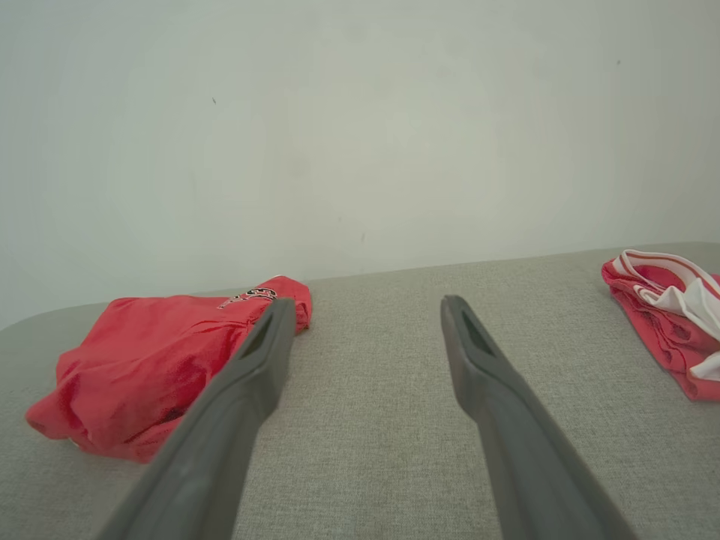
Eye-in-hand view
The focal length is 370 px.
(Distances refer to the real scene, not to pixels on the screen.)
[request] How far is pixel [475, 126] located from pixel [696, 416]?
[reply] ~0.45 meters
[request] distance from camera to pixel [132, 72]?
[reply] ~0.60 meters
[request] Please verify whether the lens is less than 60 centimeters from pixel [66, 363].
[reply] yes
